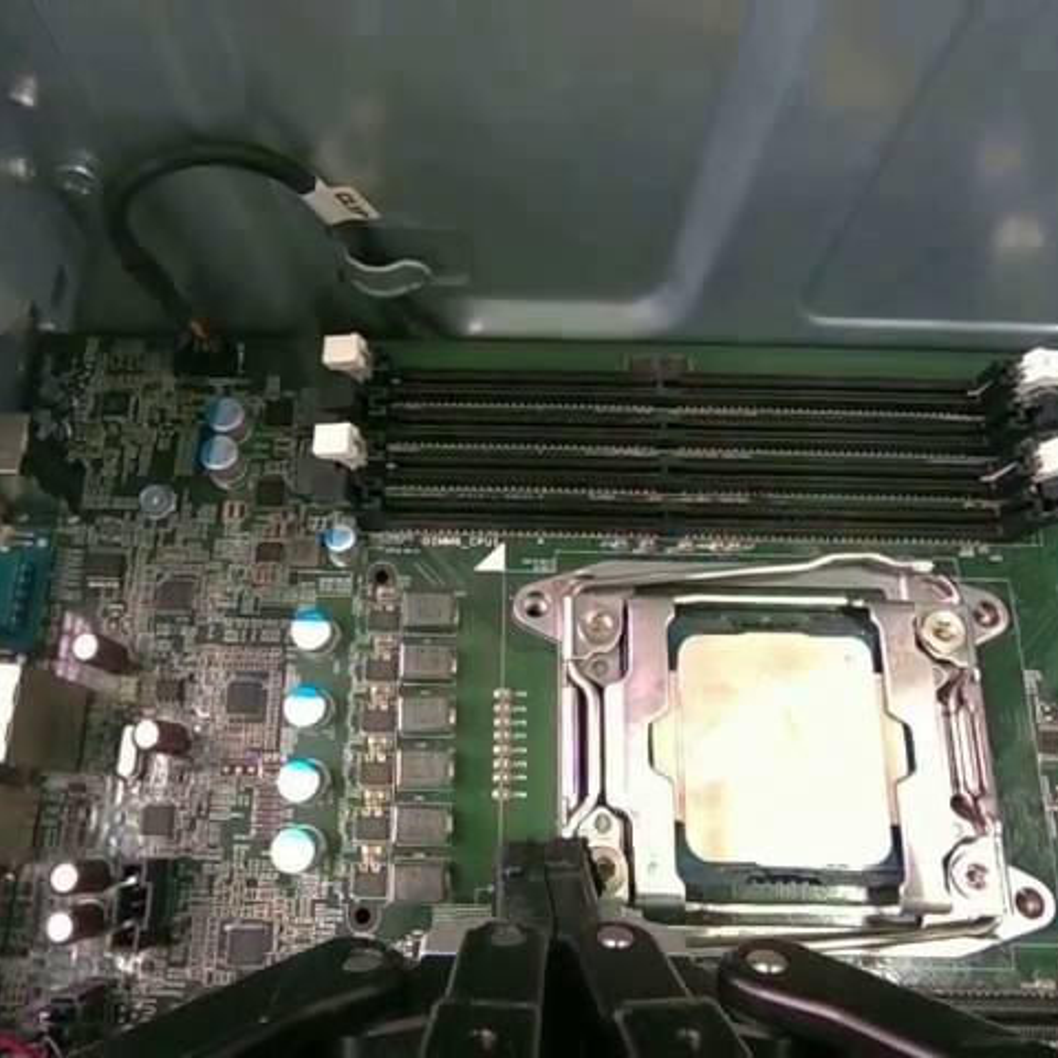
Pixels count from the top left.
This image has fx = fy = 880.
**Determine the distance from the green motherboard at column 450, row 554 to the cpu at column 779, row 739.
Options: 14 centimeters | 7 centimeters | 27 centimeters**
7 centimeters

**Find the true width of the cpu.
Options: 3 centimeters | 4 centimeters | 2 centimeters | 7 centimeters**
4 centimeters

